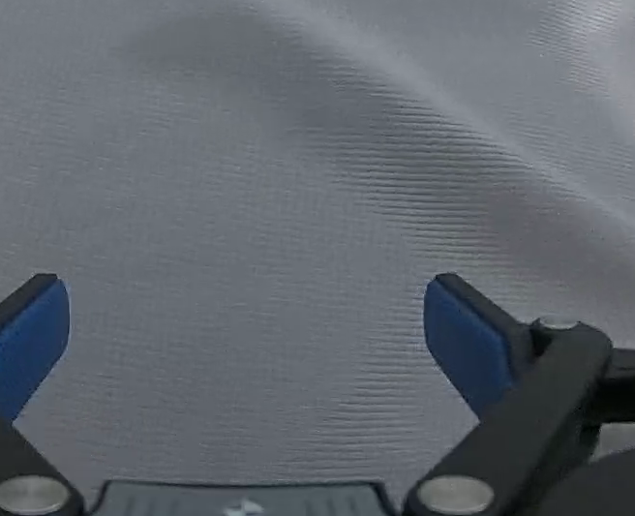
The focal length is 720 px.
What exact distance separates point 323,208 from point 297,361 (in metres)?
0.049

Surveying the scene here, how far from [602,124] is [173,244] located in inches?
6.77

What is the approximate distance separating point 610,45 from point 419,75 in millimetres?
104

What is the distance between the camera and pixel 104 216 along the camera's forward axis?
0.668 ft

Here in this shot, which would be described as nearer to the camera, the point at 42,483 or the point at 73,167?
the point at 42,483

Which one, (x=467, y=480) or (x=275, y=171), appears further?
(x=275, y=171)

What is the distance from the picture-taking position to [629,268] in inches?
9.40

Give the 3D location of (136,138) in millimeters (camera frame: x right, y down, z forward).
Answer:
(-55, -36, 214)

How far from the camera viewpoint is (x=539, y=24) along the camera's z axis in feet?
0.911

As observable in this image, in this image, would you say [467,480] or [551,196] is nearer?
[467,480]

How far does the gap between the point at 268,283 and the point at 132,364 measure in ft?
0.153

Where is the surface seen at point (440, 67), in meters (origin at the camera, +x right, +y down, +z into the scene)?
(0.046, -0.068, 0.252)

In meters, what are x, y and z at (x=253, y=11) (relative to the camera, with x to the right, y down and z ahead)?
(-0.022, -0.085, 0.236)

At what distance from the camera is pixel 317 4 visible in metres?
0.246

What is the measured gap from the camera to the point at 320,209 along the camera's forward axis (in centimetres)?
22.3

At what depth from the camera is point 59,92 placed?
21.1 cm

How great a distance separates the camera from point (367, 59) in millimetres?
242

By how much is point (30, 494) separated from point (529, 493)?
52 mm

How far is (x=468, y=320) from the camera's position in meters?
0.124

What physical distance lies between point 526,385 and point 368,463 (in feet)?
0.390

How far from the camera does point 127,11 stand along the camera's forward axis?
22.5 centimetres
